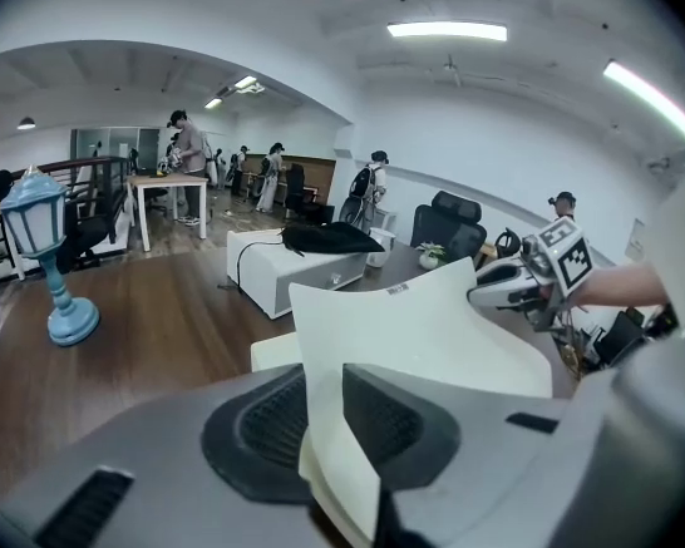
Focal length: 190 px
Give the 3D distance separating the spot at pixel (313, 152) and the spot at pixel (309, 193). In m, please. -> They're about 0.890 m apart.
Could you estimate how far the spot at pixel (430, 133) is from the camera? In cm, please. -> 233.2 cm or so.
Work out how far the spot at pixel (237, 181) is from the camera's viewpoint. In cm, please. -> Depth: 421.0 cm.
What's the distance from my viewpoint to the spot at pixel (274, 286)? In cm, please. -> Estimated at 22.3 cm.
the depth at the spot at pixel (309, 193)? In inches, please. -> About 141.8 in from the camera.
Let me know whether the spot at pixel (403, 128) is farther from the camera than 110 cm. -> yes
